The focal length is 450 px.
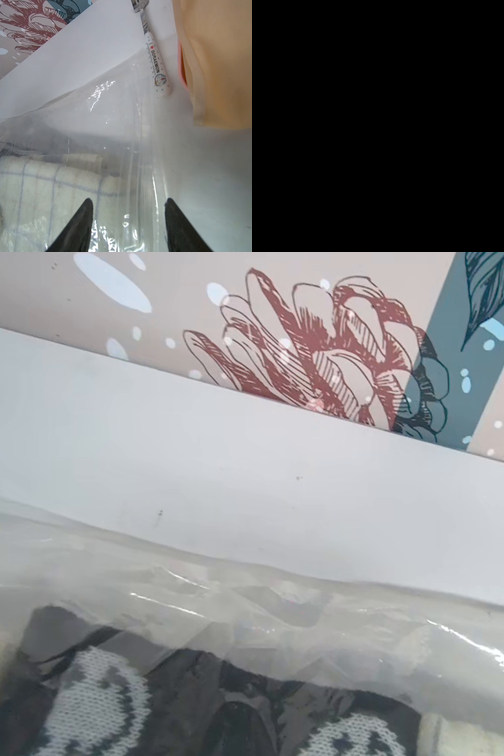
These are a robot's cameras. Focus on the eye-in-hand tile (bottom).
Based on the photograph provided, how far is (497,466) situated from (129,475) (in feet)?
1.13

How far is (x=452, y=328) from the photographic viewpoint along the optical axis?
39.4cm

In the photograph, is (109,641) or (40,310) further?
(40,310)

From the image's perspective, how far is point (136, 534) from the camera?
0.35 m

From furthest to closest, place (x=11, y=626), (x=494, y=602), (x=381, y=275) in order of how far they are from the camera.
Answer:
(x=381, y=275) > (x=494, y=602) > (x=11, y=626)

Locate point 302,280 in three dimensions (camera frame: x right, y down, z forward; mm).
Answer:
(47, -181, 400)

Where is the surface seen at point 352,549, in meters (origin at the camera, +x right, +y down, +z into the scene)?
(0.082, 0.034, 0.351)

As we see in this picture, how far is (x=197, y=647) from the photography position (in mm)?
263

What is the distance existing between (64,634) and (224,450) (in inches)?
7.75

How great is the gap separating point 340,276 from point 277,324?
0.07 m

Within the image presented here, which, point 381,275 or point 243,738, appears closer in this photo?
point 243,738

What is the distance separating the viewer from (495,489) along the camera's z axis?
1.324 ft

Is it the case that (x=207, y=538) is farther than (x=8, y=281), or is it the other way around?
(x=8, y=281)

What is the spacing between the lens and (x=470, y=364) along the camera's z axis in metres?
0.41

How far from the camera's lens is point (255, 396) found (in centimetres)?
44.6

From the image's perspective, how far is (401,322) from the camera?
40.1 cm

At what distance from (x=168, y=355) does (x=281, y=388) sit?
112 millimetres

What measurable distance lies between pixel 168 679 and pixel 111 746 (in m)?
0.04

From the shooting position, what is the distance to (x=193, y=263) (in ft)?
1.36

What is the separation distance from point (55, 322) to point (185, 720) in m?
0.39

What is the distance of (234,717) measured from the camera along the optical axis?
0.23 metres

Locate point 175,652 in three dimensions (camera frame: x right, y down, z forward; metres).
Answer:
(-0.039, 0.076, 0.255)

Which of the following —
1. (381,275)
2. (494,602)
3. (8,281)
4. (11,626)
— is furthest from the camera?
(8,281)
